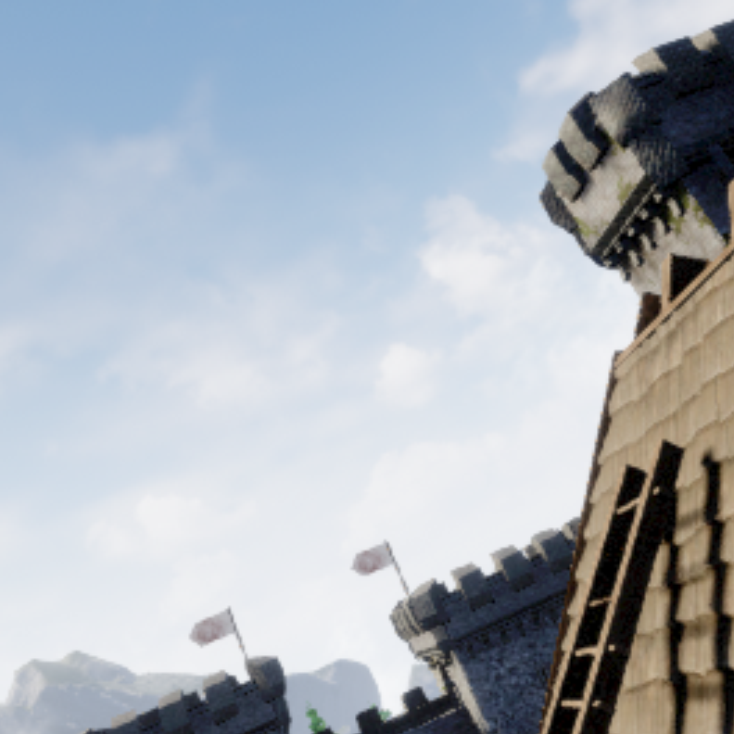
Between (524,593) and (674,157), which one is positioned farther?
(524,593)

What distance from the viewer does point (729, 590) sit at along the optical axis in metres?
5.56

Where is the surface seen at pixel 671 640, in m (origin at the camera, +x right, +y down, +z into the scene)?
(1.91, 1.70, 6.29)

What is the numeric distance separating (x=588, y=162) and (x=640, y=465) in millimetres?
25689

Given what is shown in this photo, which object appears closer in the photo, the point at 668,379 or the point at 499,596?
the point at 668,379

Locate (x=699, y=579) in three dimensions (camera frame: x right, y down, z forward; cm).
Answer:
(202, 126, 603)

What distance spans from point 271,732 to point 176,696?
5.27 m

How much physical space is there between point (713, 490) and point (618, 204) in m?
26.7

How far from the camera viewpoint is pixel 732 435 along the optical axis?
579 centimetres

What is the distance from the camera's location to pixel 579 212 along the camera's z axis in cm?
3367

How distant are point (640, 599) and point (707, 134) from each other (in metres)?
26.0

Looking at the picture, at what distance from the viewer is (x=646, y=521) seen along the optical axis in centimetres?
597

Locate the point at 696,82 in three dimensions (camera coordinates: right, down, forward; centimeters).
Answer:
(1036, -929, 2881)

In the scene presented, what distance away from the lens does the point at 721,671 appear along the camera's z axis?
18.3ft

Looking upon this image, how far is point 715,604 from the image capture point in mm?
5703

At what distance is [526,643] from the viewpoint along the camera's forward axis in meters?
51.8

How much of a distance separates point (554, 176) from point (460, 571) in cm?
2651

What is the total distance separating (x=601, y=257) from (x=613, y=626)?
29395 mm

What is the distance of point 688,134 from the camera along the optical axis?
93.5ft

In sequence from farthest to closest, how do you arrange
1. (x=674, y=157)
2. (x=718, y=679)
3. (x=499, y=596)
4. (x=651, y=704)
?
(x=499, y=596)
(x=674, y=157)
(x=651, y=704)
(x=718, y=679)

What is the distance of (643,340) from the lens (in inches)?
298

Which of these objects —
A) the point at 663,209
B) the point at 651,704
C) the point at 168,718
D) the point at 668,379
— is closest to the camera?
the point at 651,704
